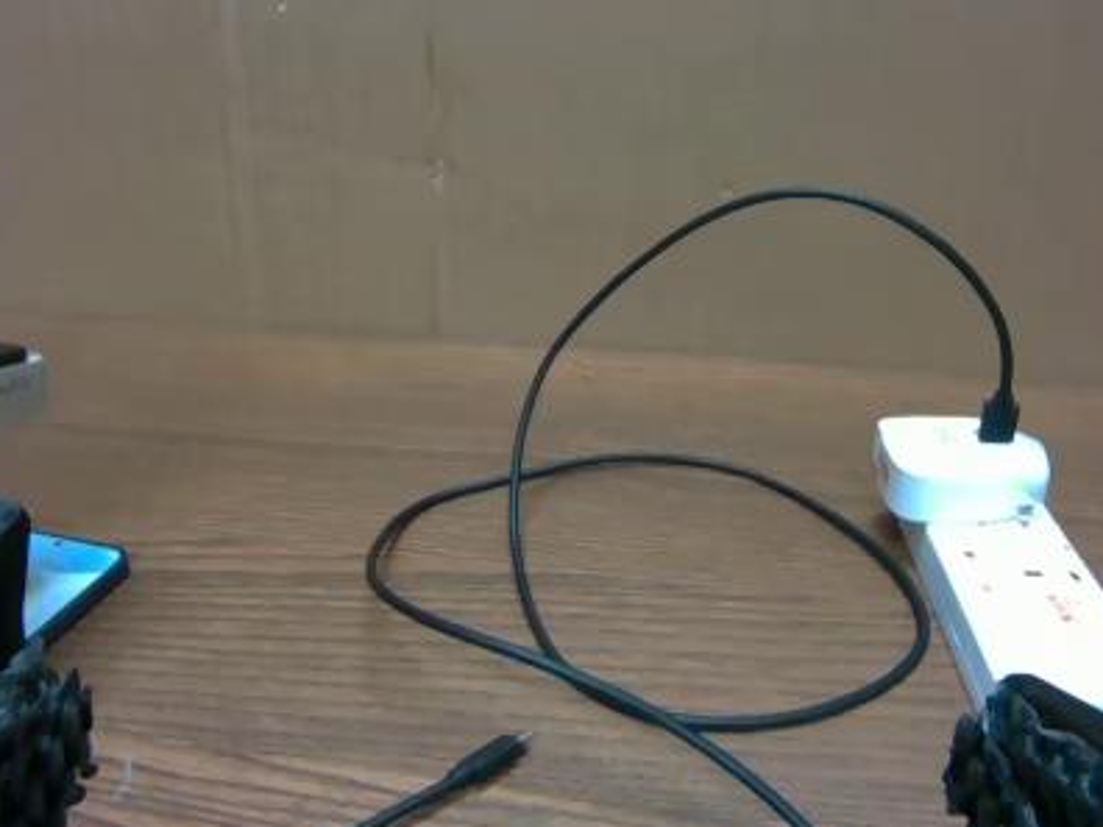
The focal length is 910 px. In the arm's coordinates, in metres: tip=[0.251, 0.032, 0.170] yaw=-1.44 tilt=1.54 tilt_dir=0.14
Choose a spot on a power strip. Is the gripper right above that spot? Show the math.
Power strip: at (1029, 613)
Spot straight below the gripper: below the picture
Offset right in the picture ≈ 0.184 m
Offset up in the picture ≈ 0.201 m
Picture right, in the arm's axes = (cos(yaw), sin(yaw)) = (cos(-1.44), sin(-1.44)) = (0.130, -0.991)
Picture up, in the arm's axes = (-sin(yaw), cos(yaw)) = (0.991, 0.130)
Move = offset right · picture right + offset up · picture up = 0.184 · (0.130, -0.991) + 0.201 · (0.991, 0.130) = (0.223, -0.156) m
Target = tip + move = (0.251, 0.032) + (0.223, -0.156) = (0.474, -0.124) m
Distance to move = √(0.223² + (-0.156)²) = 0.272 m
Lined up (within 0.02 m)? 0.272 ≥ 0.02, so no
